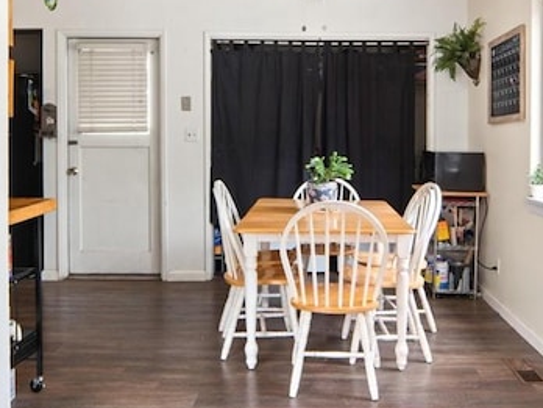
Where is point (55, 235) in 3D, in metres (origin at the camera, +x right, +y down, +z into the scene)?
(-1.76, 0.25, 5.17)

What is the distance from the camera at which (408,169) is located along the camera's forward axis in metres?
5.03

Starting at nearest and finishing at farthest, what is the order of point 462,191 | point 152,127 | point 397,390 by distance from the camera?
point 397,390
point 462,191
point 152,127

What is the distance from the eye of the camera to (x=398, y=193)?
5055 mm

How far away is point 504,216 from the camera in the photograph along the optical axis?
13.0ft

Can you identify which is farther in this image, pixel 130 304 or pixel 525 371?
pixel 130 304

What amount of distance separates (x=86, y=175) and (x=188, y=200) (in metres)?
0.89

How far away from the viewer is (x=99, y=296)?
15.2 feet

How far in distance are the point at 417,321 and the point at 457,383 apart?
398mm

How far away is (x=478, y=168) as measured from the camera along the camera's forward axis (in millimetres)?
4374

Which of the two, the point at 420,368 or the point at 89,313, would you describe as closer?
the point at 420,368

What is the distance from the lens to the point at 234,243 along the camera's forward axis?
3.15 m

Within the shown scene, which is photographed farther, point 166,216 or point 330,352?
point 166,216

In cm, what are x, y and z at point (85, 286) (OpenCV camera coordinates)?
(-144, 63, 492)

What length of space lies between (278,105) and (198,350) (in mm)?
2291

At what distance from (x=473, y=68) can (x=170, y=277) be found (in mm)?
2879

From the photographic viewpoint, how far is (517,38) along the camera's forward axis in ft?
12.0

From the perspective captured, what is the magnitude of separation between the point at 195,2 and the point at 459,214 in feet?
8.62

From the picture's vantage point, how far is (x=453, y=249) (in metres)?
4.43

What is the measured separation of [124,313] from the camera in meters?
4.18

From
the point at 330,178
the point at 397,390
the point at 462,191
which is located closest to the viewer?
the point at 397,390

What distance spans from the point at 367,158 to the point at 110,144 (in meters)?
2.12

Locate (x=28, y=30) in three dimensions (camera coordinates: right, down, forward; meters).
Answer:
(-1.95, -1.40, 5.00)
